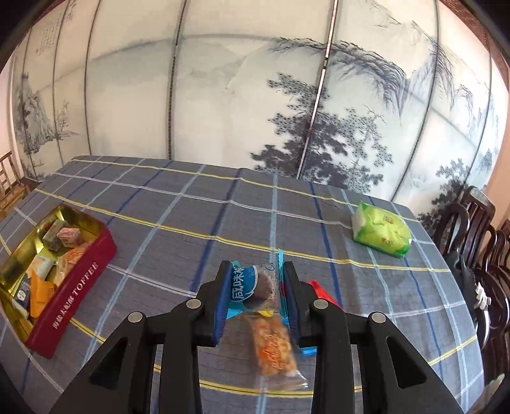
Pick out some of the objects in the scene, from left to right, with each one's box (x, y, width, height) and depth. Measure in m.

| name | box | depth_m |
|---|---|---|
| wrapped candy | [245, 313, 63, 78] | 0.164 |
| red snack packet | [307, 280, 33, 27] | 0.248 |
| green tissue pack | [352, 202, 60, 55] | 0.337 |

